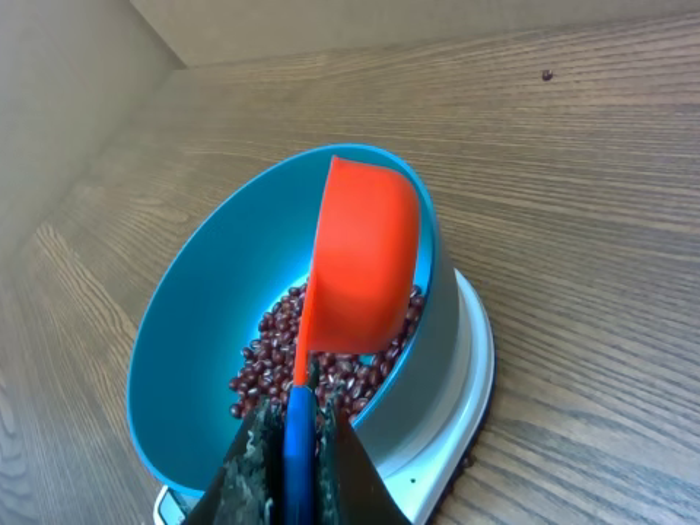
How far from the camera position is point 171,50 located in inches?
35.80

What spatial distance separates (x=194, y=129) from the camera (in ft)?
2.19

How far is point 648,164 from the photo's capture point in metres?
0.27

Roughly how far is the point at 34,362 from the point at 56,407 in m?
0.12

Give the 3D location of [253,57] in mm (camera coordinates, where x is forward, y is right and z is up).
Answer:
(693, -145, 305)

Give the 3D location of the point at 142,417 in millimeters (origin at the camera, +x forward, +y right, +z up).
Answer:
(209, -95, -71)

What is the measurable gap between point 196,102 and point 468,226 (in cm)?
57.5

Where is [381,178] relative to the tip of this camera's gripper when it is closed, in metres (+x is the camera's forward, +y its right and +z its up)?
(0.048, 0.017, 0.059)

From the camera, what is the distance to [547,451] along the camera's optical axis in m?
0.21

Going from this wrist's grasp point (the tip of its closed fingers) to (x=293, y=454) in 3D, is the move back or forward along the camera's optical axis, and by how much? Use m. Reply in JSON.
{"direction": "back", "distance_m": 0.020}

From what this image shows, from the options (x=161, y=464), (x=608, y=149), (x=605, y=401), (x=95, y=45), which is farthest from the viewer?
(x=95, y=45)

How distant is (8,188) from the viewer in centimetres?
79.6

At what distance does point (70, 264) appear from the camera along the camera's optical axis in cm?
63.9

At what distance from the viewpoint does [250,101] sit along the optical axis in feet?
2.00

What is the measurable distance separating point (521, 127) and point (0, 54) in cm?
83.9

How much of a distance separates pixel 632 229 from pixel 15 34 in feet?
3.02

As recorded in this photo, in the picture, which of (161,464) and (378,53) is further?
(378,53)

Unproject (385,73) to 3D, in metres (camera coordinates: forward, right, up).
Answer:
(0.466, 0.034, 0.185)

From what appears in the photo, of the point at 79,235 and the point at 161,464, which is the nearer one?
the point at 161,464

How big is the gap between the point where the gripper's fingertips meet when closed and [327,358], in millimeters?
155

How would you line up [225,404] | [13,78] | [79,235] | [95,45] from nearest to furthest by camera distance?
[225,404], [79,235], [13,78], [95,45]

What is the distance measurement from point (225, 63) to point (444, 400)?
719 mm

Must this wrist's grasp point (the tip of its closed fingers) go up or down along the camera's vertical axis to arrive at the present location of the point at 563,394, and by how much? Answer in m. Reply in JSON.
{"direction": "down", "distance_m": 0.026}

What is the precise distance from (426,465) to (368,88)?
368 mm

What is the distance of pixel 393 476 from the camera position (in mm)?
215

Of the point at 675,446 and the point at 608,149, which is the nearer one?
the point at 675,446

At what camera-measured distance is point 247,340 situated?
283 mm
